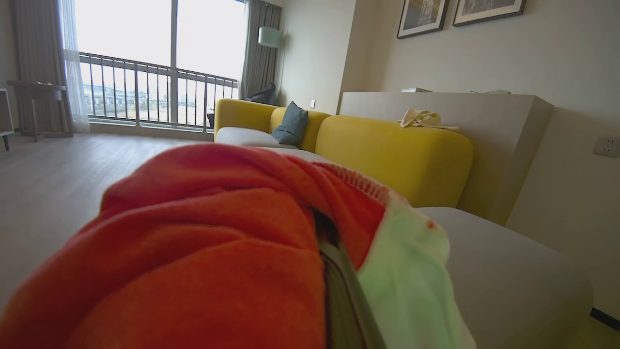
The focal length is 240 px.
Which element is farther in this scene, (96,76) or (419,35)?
(96,76)

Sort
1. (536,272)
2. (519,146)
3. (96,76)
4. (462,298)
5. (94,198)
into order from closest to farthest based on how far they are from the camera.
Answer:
(462,298) → (536,272) → (519,146) → (94,198) → (96,76)

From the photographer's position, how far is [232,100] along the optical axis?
2694mm

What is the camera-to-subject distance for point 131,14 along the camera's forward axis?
281.1cm

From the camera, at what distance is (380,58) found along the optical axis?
206.5 cm

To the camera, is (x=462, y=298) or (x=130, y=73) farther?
(x=130, y=73)

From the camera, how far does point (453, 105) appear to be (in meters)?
1.22

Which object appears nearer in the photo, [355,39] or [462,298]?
[462,298]

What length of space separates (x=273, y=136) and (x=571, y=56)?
1.90 meters

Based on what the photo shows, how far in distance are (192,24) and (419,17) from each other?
112.11 inches

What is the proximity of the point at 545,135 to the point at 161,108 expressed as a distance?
3.85 meters

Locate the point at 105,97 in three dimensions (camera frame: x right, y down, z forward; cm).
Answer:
(-255.1, -95.6, 292.8)

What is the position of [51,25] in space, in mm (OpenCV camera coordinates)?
(-2645, -1519, 2288)

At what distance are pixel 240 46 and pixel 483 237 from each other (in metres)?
3.67

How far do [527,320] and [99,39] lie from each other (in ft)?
13.63

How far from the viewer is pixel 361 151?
139.7 cm

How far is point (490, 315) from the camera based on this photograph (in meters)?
0.39

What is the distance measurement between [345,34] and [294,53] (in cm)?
104.6

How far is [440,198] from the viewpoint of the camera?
3.487 feet

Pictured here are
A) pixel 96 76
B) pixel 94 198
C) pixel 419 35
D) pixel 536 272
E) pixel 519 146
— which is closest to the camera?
pixel 536 272

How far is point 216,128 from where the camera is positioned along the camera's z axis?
2724 millimetres

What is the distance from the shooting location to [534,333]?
1.251 feet

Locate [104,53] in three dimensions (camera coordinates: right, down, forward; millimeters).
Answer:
(-2476, -1456, 2812)
